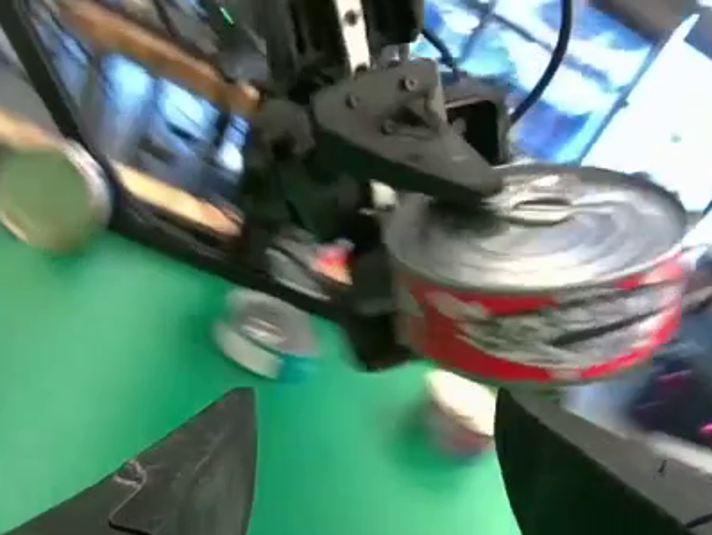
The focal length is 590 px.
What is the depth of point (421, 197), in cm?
21.0
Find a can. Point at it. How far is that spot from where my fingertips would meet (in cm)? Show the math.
Where the fingertips would meet: at (391, 416), depth ≈ 10.9 cm
Can: at (539, 271), depth ≈ 16.1 cm
Forward = object depth − fingertip depth = 16.1 − 10.9 = 5.2 cm
Right of the fingertips ≈ 4.6 cm
Down from the fingertips ≈ -3.1 cm
Distance = √(forward² + right² + down²) = √(5.2² + 4.6² + (-3.1)²) = 7.6 cm
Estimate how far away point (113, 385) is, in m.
0.399
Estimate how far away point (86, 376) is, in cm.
39.4
